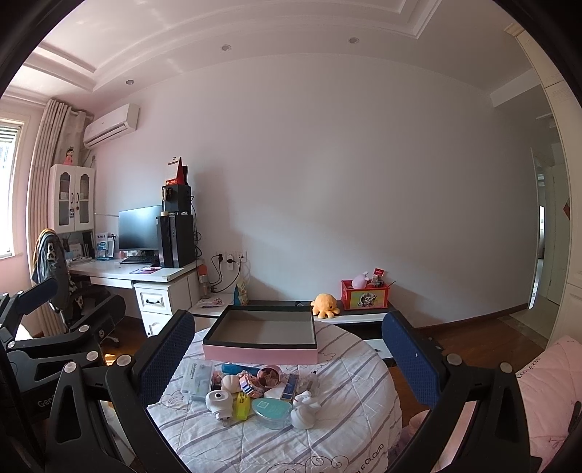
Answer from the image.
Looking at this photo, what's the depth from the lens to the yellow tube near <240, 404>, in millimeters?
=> 333 millimeters
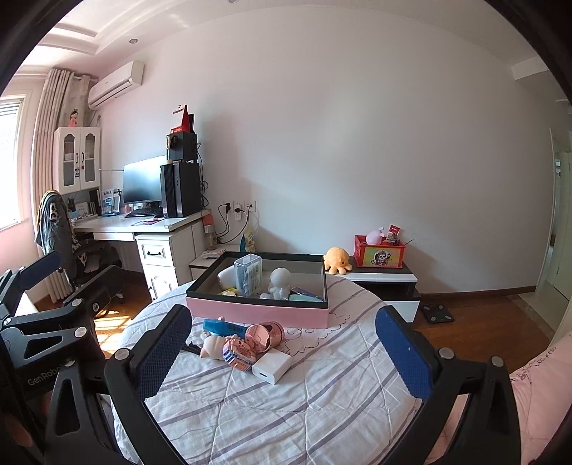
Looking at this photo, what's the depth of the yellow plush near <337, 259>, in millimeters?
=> 1290 millimeters
